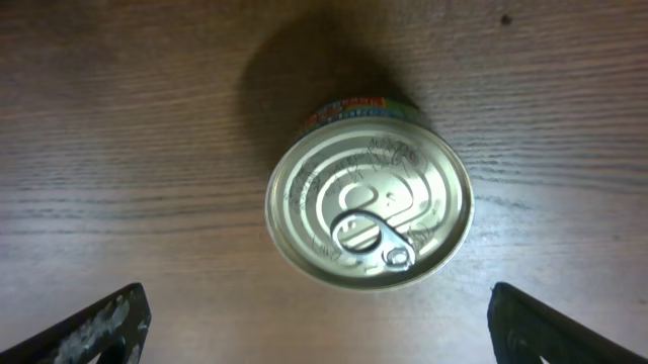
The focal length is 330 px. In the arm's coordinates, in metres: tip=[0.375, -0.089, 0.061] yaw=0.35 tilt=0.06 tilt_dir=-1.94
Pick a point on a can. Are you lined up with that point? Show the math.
Can: at (370, 202)
Spot straight below the gripper: (325, 227)
Offset right in the picture ~ 0.016 m
Offset up in the picture ~ 0.012 m
Picture right, in the arm's axes = (cos(yaw), sin(yaw)) = (cos(0.35), sin(0.35)) = (0.939, 0.343)
Picture up, in the arm's axes = (-sin(yaw), cos(yaw)) = (-0.343, 0.939)
Move = offset right * picture right + offset up * picture up = 0.016 * (0.939, 0.343) + 0.012 * (-0.343, 0.939) = (0.011, 0.017) m
Target = tip + move = (0.375, -0.089) + (0.011, 0.017) = (0.386, -0.072) m
Distance to move = sqrt(0.011**2 + 0.017**2) = 0.02025 m
Lined up (within 0.02 m)? 0.02025 >= 0.02, so no
